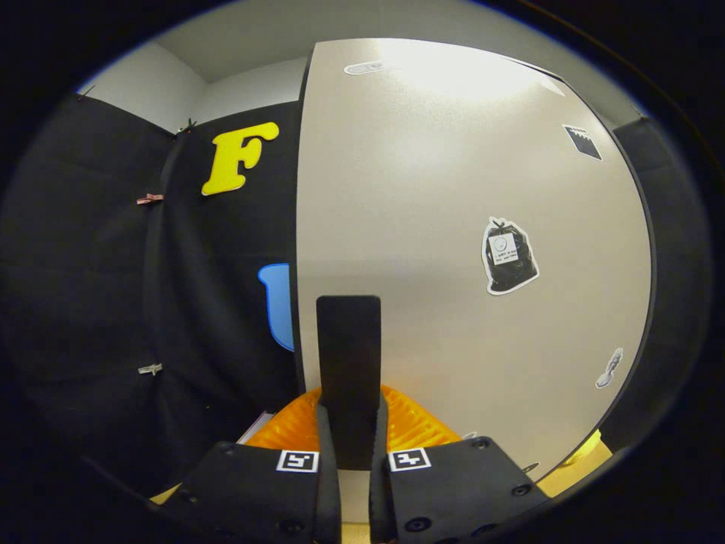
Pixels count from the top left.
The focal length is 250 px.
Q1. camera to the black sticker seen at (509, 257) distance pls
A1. 13.3cm

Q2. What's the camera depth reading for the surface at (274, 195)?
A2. 68.5cm

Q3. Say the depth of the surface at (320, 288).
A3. 14.3cm

